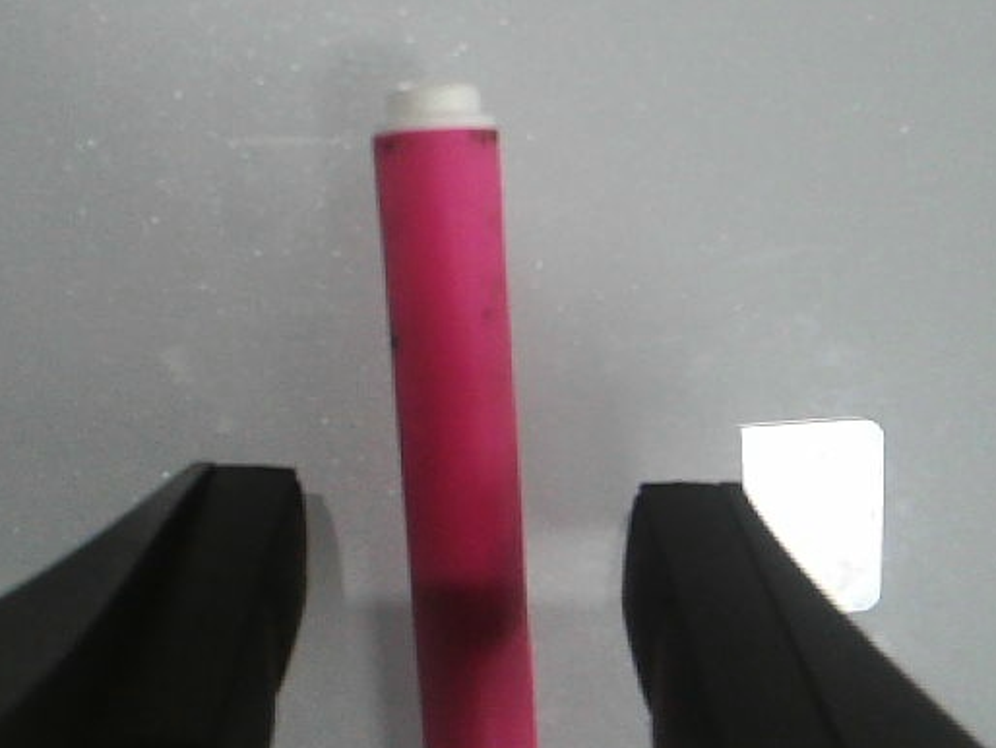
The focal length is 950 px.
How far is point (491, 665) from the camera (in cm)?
12.1
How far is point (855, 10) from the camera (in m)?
0.129
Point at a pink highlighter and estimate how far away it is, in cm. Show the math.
Pixel: (438, 173)
Endpoints: (402, 463), (516, 455)
Size in pixels = √((516 − 402)² + (463 − 455)²) = 114 px
Real size ≈ 1.4 cm
Depth = focal length × real size ÷ size in pixels = 950 × 1.4 ÷ 114 = 11.7 cm
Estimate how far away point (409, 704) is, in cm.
13.5
